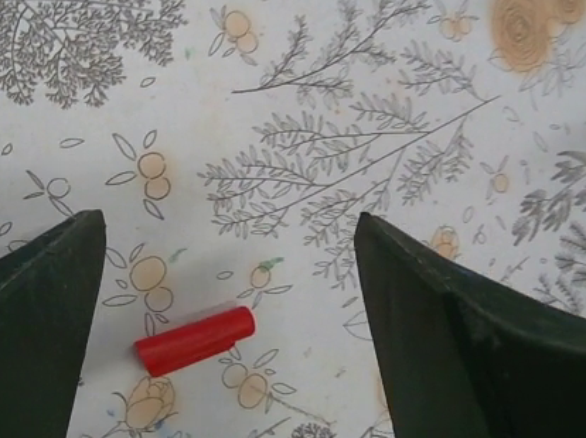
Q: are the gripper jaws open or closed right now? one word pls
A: Open
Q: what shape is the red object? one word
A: Cylindrical
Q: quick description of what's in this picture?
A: Two dark gripper fingers are over a white surface printed with leafy branches and round fruit or flower shapes, with a small red cylindrical object lying on it.
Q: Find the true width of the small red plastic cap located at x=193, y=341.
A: 0.5 inches
